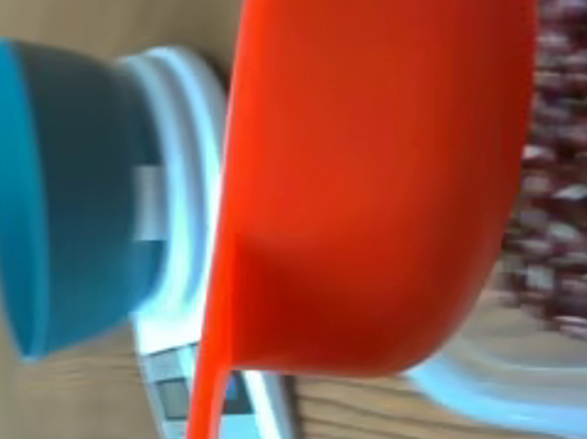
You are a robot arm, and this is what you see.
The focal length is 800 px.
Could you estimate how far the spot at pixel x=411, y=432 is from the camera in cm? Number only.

28.8

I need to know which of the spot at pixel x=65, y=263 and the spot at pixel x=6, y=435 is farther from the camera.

spot at pixel x=6, y=435

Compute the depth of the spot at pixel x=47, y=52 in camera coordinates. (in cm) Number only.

36.8

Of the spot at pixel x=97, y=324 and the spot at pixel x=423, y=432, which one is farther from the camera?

spot at pixel x=97, y=324

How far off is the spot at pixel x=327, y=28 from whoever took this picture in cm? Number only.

8.7

